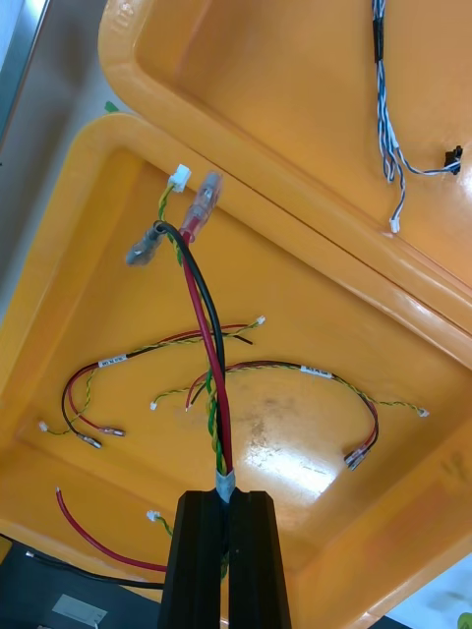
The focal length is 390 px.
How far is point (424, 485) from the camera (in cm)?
30.4
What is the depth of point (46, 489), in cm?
31.1
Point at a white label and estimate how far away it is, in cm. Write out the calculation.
Position in the image: (64, 605)
Opposite edges: (57, 602), (101, 620)
Apparent size = sqrt((101 - 57)^2 + (620 - 602)^2) = 48 px
Actual size ≈ 20.5 cm
Depth = focal length * actual size / apparent size = 390 * 20.5 / 48 = 166.6 cm
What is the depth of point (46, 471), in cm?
32.3
